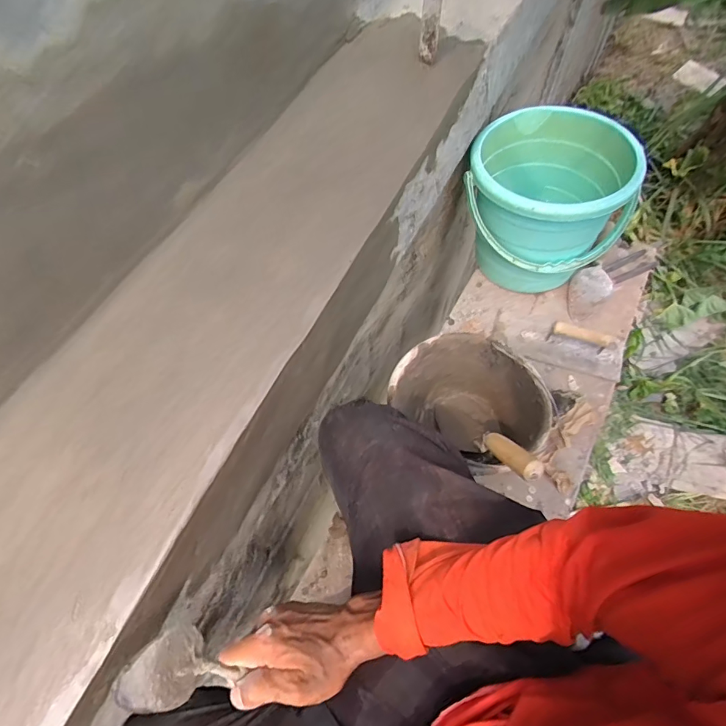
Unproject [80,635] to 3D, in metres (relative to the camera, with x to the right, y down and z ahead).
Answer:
(-0.220, 0.211, 0.350)

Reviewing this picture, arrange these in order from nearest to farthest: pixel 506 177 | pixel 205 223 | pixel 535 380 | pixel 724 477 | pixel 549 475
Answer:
pixel 205 223, pixel 535 380, pixel 549 475, pixel 506 177, pixel 724 477

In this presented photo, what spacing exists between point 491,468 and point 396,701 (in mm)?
326

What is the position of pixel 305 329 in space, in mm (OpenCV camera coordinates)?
(-59, -34, 464)

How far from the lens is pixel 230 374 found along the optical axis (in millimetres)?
435

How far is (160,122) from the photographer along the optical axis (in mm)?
420

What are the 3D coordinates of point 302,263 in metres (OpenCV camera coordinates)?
(-0.066, -0.109, 0.494)

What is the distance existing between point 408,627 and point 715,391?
8.095 ft

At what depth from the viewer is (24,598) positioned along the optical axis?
353 mm

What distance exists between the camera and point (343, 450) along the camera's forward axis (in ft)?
1.938

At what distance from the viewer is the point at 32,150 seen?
0.337 metres

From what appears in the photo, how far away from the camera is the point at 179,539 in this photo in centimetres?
38.2

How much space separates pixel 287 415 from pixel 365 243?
0.213 meters

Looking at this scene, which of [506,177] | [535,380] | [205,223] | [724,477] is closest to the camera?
[205,223]

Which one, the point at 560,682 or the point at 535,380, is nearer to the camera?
the point at 560,682

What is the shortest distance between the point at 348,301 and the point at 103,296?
25.5cm

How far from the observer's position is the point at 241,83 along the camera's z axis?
1.593 ft

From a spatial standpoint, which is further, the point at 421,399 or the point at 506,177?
the point at 506,177

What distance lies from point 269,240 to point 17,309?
0.241 meters

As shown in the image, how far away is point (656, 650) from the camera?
0.970 feet

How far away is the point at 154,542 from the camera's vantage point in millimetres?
376

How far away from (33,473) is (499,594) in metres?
0.419
